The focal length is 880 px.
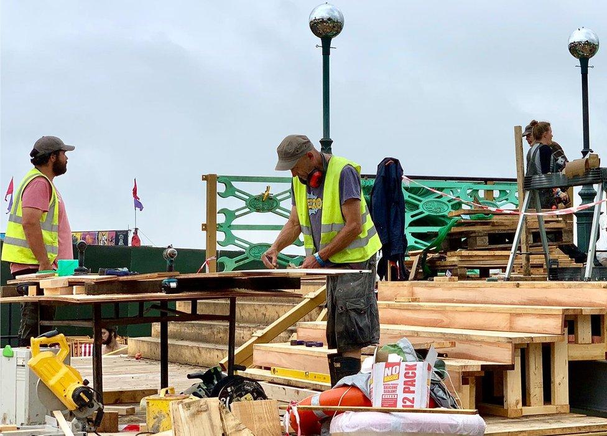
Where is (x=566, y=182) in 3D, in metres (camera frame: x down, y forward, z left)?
(-0.39, 9.72, -2.89)

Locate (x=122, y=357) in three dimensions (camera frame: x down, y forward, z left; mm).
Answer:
(2147, 13570, 2788)

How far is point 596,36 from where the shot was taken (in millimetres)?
16000

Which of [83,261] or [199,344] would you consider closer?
[83,261]

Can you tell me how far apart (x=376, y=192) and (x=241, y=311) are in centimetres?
244

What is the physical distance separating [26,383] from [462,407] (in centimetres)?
296

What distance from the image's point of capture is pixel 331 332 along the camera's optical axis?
6305mm

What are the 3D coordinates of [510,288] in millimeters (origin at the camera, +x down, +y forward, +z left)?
(642, 8031, -1888)

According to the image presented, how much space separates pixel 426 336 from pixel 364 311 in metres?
1.68

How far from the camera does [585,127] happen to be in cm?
1608

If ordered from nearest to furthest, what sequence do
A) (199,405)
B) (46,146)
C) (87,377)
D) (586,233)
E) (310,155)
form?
(199,405) < (310,155) < (46,146) < (87,377) < (586,233)

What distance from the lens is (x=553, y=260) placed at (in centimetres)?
1072

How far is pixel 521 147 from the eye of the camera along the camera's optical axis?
34.1ft

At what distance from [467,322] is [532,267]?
14.1ft

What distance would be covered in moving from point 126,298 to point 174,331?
7.36 m

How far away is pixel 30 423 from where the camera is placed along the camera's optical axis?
5805 mm

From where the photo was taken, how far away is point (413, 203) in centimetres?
1526

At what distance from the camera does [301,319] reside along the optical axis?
10.9 m

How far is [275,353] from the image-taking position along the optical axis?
333 inches

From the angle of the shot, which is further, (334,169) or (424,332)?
(424,332)

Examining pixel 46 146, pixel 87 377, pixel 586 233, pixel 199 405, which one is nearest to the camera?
pixel 199 405

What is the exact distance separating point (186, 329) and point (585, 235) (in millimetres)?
6644

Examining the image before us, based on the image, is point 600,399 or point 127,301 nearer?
point 127,301
